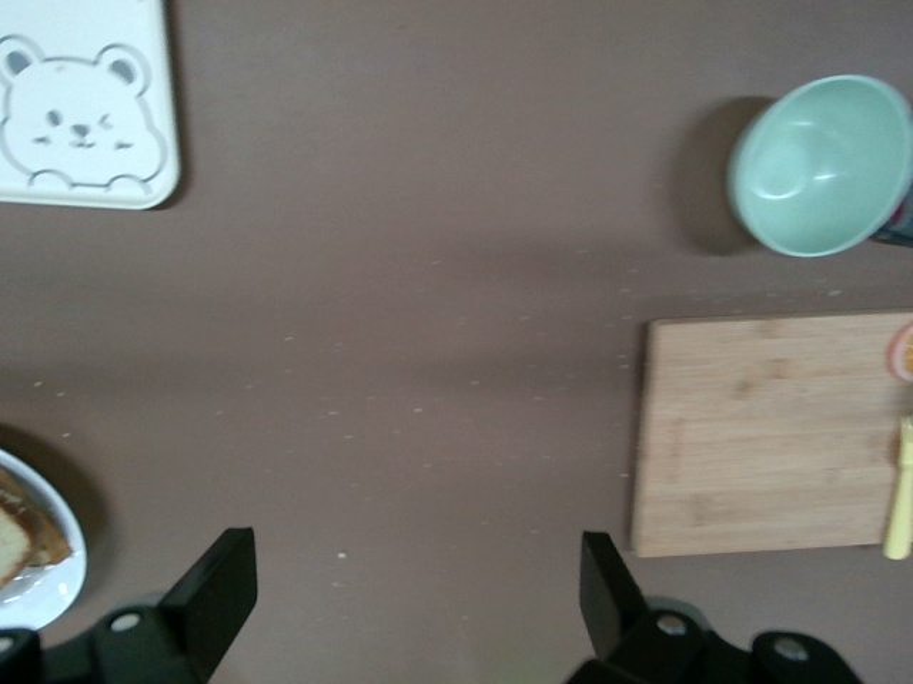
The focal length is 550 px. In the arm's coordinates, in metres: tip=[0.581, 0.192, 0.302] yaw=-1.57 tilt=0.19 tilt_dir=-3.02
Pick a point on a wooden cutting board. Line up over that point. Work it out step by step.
Wooden cutting board: at (772, 413)
Going straight down, the gripper lands at: (433, 304)
Gap right in the image: about 0.295 m
Gap up in the image: about -0.101 m
Image right, in the arm's axes = (cos(yaw), sin(yaw)) = (cos(-1.57), sin(-1.57)) = (0.001, -1.000)
Image up, in the arm's axes = (-sin(yaw), cos(yaw)) = (1.000, 0.001)
Move = gap right * image right + gap up * image up = 0.295 * (0.001, -1.000) + (-0.101) * (1.000, 0.001) = (-0.101, -0.295) m
Target = tip + move = (0.581, 0.192) + (-0.101, -0.295) = (0.480, -0.103) m
Length of the move = sqrt((-0.101)^2 + (-0.295)^2) = 0.312 m
Lined up before moving (within 0.02 m)? 0.312 >= 0.02, so no
